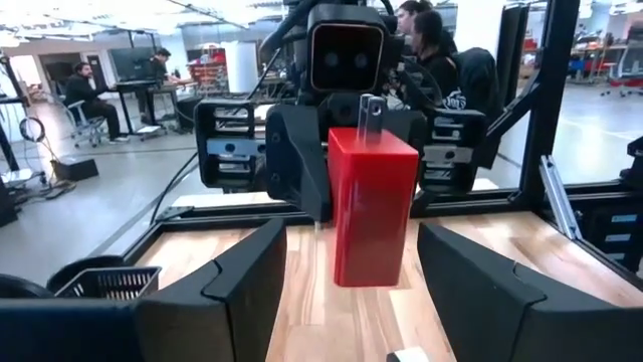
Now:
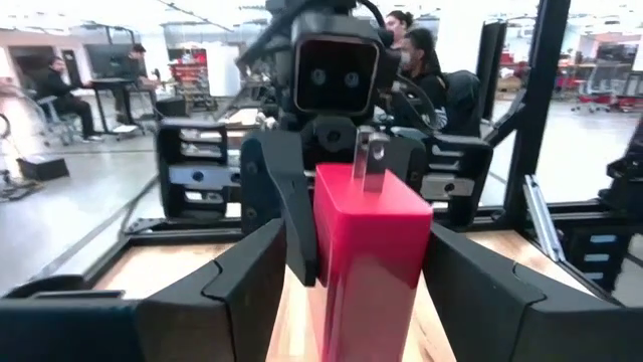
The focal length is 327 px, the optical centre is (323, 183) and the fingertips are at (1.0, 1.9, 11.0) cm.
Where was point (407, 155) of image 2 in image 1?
[408, 124]
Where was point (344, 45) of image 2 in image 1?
[352, 31]
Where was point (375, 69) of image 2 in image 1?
[380, 51]
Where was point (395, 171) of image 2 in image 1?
[394, 132]
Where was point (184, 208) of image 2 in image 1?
[218, 177]
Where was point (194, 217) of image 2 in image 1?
[226, 185]
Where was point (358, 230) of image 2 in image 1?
[361, 166]
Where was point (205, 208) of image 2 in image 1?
[236, 177]
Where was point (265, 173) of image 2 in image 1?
[287, 141]
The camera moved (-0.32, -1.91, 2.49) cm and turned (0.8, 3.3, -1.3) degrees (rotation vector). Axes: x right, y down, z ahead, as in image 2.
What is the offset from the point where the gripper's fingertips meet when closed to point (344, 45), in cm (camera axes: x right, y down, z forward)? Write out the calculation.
In image 1: (352, 31)
Lens distortion: small, but the point shifts too little to triangulate reliably
Depth by eye ≈ 17.3 cm
Right of the camera = (x - centre x) × depth / focal length = (344 - 323) × 17.3 / 327 = 1.1 cm
Down from the camera = (y - centre y) × depth / focal length = (45 - 183) × 17.3 / 327 = -7.3 cm
Offset = (right, down, depth) - fingertips = (1.1, -7.3, 17.3) - (1.0, 1.9, 11.0) = (0.1, -9.2, 6.3) cm
Would closing now pinch that exact spot? no
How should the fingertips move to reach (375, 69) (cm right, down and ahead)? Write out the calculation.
In image 1: (380, 51)
Lens distortion: small, but the point shifts too little to triangulate reliably
Depth by eye ≈ 18.2 cm
Right of the camera = (x - centre x) × depth / focal length = (375 - 323) × 18.2 / 327 = 2.9 cm
Down from the camera = (y - centre y) × depth / focal length = (69 - 183) × 18.2 / 327 = -6.3 cm
Offset = (right, down, depth) - fingertips = (2.9, -6.3, 18.2) - (1.0, 1.9, 11.0) = (1.9, -8.2, 7.2) cm
Would closing now pinch that exact spot? no
